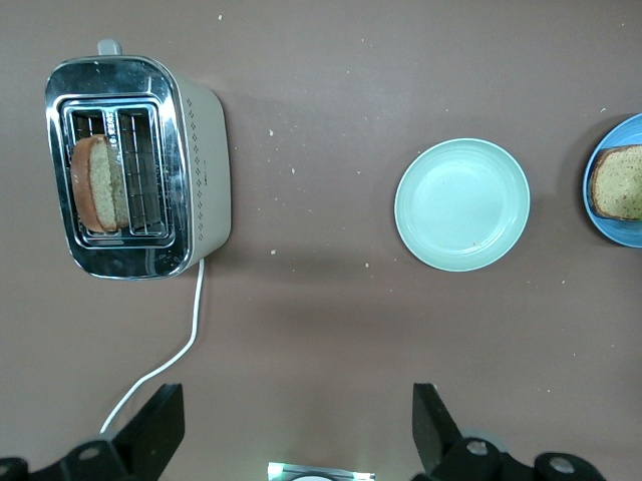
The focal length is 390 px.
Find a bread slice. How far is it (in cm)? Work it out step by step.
Position in the image: (96, 172)
Opposite edges: (91, 137), (104, 232)
Size in the image = sqrt((104 - 91)^2 + (232 - 137)^2) = 96 px
Real size ≈ 9.9 cm
Depth = focal length * real size / size in the image = 390 * 9.9 / 96 = 40.2 cm
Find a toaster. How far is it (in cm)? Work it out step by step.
Position in the image: (162, 122)
Opposite edges: (127, 55), (154, 278)
Size in the image = sqrt((154 - 127)^2 + (278 - 55)^2) = 225 px
Real size ≈ 24.4 cm
Depth = focal length * real size / size in the image = 390 * 24.4 / 225 = 42.3 cm
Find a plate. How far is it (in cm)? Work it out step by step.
Position in the image: (462, 200)
Opposite edges: (394, 204), (529, 204)
Size in the image = 529 - 394 = 135 px
Real size ≈ 19.7 cm
Depth = focal length * real size / size in the image = 390 * 19.7 / 135 = 56.9 cm
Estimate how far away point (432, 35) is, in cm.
55.1
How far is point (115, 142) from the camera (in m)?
0.426
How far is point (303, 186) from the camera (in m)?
0.604
